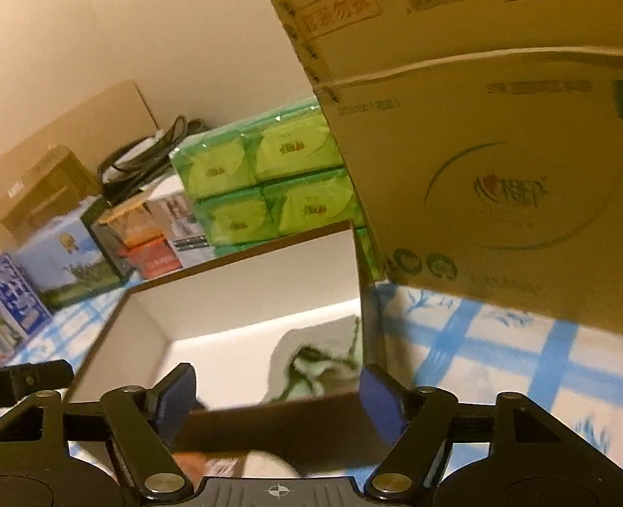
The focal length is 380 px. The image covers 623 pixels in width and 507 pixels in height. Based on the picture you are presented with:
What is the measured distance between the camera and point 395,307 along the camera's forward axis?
1.518 ft

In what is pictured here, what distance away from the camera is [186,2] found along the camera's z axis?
3.714ft

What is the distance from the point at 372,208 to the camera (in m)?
0.45

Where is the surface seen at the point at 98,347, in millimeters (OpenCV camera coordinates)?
(-270, 118, 431)

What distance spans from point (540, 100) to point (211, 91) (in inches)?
53.44

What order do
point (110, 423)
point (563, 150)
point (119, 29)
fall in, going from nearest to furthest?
1. point (110, 423)
2. point (563, 150)
3. point (119, 29)

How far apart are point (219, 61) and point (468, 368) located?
1287 mm

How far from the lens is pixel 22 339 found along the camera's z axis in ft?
2.56

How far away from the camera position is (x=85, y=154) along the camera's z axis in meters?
1.53

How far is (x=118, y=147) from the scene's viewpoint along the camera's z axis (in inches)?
64.34

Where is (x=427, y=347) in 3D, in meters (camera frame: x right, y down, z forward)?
(0.125, 0.098, 0.392)

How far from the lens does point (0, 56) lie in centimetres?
117.5

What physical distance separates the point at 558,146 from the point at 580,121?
31 millimetres

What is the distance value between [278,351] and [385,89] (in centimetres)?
29.4

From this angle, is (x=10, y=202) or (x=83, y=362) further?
(x=10, y=202)

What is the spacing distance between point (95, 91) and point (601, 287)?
1976 millimetres

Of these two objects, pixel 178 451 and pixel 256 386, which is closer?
pixel 178 451

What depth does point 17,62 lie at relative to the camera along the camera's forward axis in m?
1.24

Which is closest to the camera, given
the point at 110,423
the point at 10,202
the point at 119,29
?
the point at 110,423

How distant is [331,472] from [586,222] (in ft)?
1.01

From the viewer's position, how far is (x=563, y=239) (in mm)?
293

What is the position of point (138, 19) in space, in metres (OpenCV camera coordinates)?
(-0.714, -1.025, 1.328)

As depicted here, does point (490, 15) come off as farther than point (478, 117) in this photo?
No
